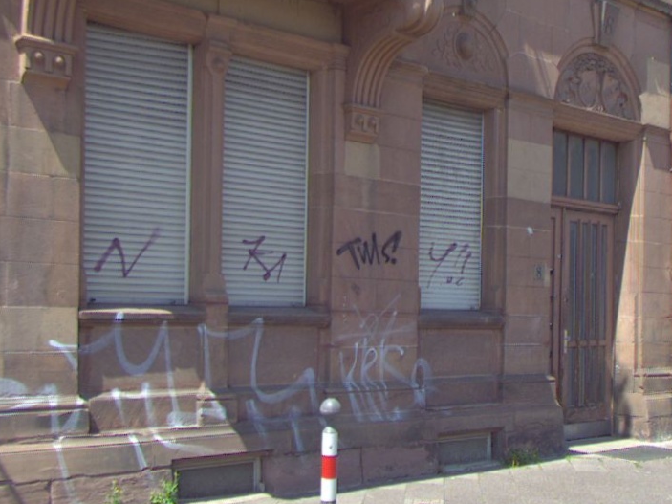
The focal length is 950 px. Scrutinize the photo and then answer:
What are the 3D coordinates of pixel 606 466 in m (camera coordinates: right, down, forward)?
(2.49, 1.90, 8.60)

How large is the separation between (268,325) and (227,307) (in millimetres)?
412

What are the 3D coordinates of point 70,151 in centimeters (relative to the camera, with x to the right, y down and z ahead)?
(-177, -64, 643)

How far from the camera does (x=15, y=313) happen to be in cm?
612

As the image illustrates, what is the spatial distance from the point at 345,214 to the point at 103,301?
7.08ft

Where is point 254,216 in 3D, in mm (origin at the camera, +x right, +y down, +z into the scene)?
(-645, -264, 7642)

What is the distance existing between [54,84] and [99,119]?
0.54 metres

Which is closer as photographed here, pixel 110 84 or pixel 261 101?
pixel 110 84

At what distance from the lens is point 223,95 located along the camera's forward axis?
7.28 metres

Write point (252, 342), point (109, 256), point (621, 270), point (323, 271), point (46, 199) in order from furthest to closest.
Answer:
point (621, 270), point (323, 271), point (252, 342), point (109, 256), point (46, 199)

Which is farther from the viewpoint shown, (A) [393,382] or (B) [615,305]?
(B) [615,305]

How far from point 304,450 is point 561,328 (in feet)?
12.9

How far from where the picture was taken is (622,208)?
1086 cm

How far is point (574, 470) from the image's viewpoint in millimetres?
8482

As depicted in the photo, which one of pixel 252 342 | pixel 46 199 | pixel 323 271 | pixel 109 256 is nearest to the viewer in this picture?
pixel 46 199

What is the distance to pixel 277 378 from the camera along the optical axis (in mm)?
7463

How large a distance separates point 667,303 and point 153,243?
21.3ft

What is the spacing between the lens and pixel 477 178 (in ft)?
30.6

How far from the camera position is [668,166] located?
11009mm

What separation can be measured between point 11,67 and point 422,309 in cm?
407

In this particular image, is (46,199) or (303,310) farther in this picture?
(303,310)

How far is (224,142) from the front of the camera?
296 inches

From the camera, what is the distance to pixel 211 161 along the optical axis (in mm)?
7193
